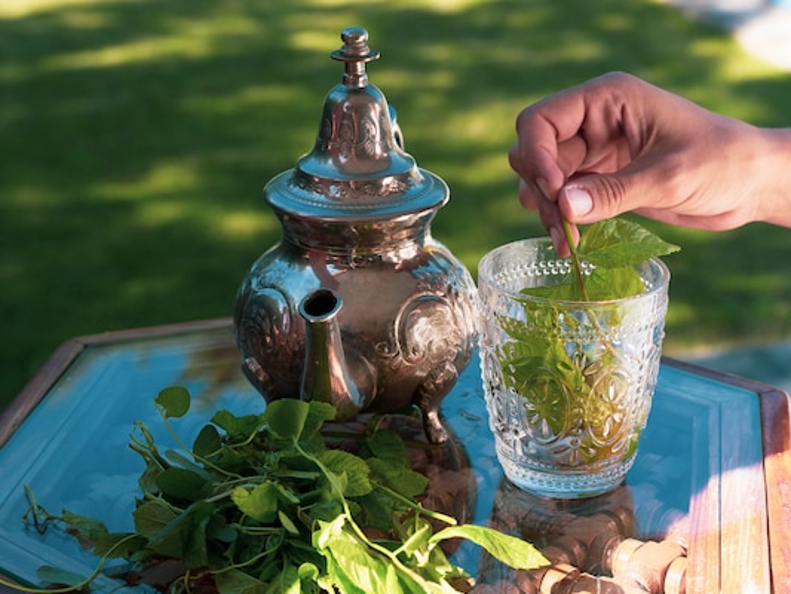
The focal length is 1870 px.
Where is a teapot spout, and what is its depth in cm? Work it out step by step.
Location: (331, 360)
Edge pixels: (312, 293), (349, 418)
Apparent size = √((349 - 312)² + (418 - 293)²) = 130 px
True size ≈ 5.7 cm
Depth = focal length · true size / apparent size = 1870 · 5.7 / 130 = 82.0 cm
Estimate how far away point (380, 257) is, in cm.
84.5
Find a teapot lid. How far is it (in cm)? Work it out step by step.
Location: (356, 155)
Edge pixels: (355, 219), (359, 28)
Apparent size = √((359 - 355)² + (219 - 28)²) = 191 px
True size ≈ 8.5 cm
Depth = focal length · true size / apparent size = 1870 · 8.5 / 191 = 83.2 cm
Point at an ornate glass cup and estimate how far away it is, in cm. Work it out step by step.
Location: (567, 370)
Edge pixels: (546, 239), (582, 495)
Apparent size = √((582 - 546)² + (495 - 239)²) = 259 px
True size ≈ 11.4 cm
Depth = focal length · true size / apparent size = 1870 · 11.4 / 259 = 82.3 cm
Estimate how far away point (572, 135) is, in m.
0.920
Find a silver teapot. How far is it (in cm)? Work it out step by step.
Location: (356, 269)
Edge pixels: (350, 28), (359, 412)
Apparent size = √((359 - 350)² + (412 - 28)²) = 384 px
True size ≈ 17.3 cm
Depth = focal length · true size / apparent size = 1870 · 17.3 / 384 = 84.2 cm
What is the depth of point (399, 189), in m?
0.843
